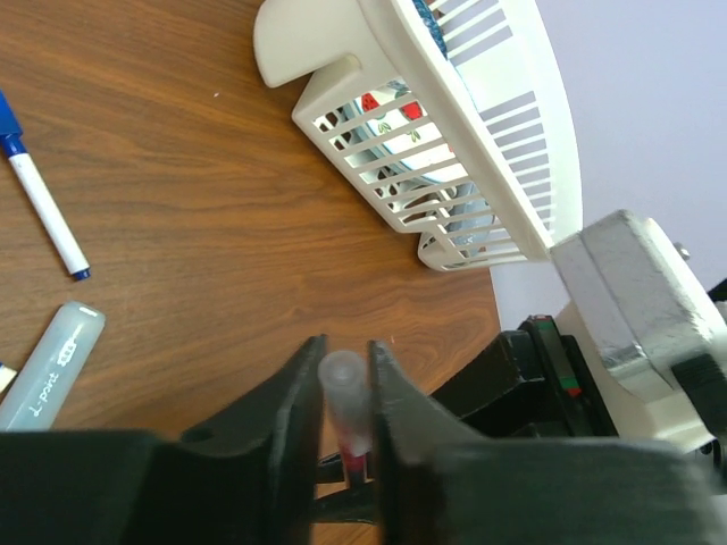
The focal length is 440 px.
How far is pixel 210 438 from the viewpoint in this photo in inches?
2.72

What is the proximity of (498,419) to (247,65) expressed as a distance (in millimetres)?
346

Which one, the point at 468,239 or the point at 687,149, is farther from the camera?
the point at 687,149

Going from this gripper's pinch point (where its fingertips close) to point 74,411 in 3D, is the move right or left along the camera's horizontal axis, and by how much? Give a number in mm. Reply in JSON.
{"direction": "left", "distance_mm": 152}

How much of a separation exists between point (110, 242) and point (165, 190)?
0.174 ft

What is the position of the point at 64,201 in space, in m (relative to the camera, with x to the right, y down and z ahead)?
(-0.175, -0.043, 0.250)

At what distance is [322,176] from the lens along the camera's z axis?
423 mm

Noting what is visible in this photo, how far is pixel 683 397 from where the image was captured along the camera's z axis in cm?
11.6

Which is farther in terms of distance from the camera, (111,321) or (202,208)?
(202,208)

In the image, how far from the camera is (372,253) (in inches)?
18.20

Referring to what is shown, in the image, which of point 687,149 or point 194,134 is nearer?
point 194,134

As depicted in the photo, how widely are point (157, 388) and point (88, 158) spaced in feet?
0.480

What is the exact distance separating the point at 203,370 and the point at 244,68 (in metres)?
0.250

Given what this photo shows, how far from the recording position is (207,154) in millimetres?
329

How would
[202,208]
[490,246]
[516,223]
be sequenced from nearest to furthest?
[202,208]
[516,223]
[490,246]

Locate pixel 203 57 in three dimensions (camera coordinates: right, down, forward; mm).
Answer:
(-130, -170, 341)

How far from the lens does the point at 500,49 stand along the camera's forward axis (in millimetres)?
567

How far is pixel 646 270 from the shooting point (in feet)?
0.348

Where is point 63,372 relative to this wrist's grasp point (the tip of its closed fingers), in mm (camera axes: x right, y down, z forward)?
(-149, 25, 75)

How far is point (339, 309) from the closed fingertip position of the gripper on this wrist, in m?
0.264

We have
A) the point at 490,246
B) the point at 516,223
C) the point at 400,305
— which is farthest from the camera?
the point at 400,305

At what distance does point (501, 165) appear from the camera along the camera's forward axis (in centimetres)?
34.2

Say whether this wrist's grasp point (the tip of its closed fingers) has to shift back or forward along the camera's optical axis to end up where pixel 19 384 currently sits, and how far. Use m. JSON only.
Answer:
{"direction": "forward", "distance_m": 0.063}

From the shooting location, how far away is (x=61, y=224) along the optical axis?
24.0 centimetres

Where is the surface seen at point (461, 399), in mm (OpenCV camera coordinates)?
(35, 48, 172)

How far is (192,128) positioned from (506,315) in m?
0.566

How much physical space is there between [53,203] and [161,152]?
8.2 cm
